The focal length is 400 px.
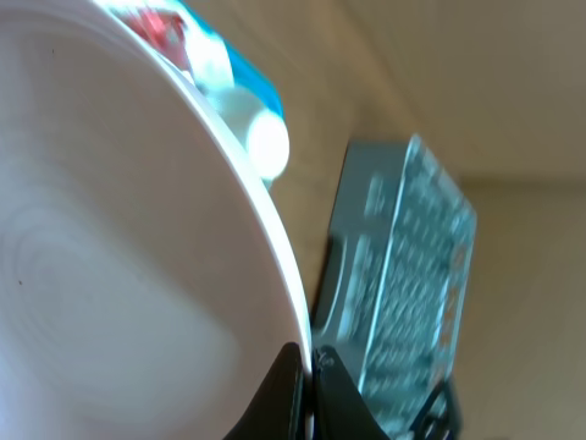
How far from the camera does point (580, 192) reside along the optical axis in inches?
38.71

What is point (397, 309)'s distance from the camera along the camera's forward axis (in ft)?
2.171

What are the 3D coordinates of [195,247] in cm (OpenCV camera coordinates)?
(-2.6, 0.8, 10.9)

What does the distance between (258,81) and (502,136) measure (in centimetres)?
67.1

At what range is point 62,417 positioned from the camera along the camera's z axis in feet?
0.451

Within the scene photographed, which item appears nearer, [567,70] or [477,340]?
[567,70]

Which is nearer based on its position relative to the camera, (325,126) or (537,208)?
(325,126)

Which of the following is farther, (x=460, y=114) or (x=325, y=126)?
(x=460, y=114)

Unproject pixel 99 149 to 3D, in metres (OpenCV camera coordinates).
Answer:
(-0.053, -0.019, 0.110)

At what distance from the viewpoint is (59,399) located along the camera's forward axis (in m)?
0.137

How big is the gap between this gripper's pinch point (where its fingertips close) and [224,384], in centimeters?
3.7

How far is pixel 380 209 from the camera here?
23.22 inches

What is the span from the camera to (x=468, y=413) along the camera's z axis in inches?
40.14

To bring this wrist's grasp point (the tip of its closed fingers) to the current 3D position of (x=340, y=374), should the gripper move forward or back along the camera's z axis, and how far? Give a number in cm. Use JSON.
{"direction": "back", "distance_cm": 2.0}

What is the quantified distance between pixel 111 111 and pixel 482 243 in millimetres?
1147

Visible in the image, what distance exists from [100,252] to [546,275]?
1.127 metres

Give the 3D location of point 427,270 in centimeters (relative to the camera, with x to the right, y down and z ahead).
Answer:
(26.1, 9.8, 75.7)

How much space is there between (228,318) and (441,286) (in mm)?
794

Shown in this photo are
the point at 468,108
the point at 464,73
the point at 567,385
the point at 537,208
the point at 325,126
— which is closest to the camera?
the point at 325,126

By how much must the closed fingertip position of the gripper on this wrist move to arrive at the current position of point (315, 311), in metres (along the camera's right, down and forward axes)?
(0.032, 0.105, 0.513)

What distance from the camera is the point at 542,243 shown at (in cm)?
100.8

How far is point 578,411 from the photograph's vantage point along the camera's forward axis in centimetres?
89.6

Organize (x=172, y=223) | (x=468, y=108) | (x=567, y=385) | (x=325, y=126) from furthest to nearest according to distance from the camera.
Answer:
(x=567, y=385) > (x=468, y=108) > (x=325, y=126) > (x=172, y=223)

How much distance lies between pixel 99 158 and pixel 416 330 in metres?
0.736

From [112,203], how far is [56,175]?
0.064ft

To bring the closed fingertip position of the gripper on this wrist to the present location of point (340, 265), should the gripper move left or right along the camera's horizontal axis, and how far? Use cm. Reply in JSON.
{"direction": "right", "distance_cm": 6.9}

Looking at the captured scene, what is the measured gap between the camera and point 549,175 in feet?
3.293
